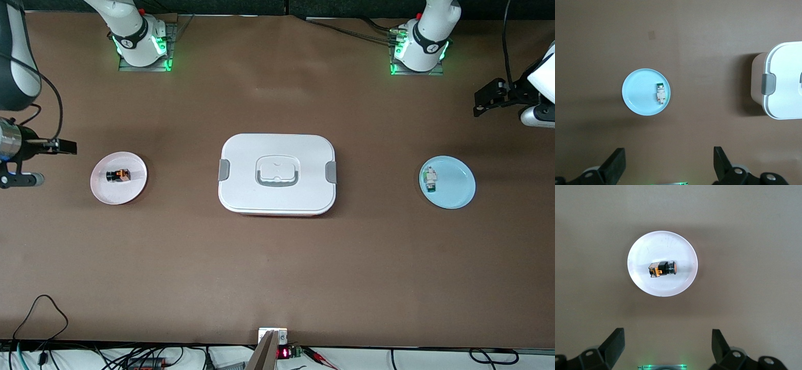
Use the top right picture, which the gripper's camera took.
The light blue plate at [638, 92] measures 188 mm across.
Given the white box at [786, 81] and the small white-and-green component at [660, 93], the farther one from the lens is the small white-and-green component.
The light blue plate at [638, 92] appears at a camera distance of 587 mm.
